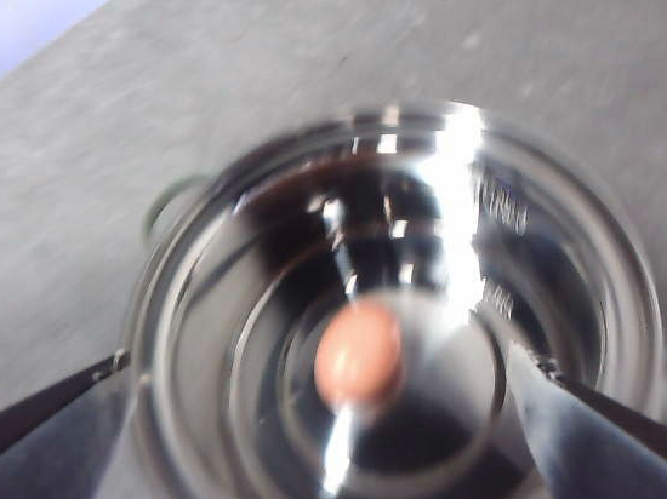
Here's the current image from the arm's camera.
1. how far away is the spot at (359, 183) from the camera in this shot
0.307 m
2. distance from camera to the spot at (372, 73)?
0.515 m
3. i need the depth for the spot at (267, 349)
0.322 m
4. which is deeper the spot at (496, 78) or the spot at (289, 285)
the spot at (496, 78)
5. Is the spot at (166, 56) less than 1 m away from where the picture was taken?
yes
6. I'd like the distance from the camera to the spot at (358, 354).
0.283 m
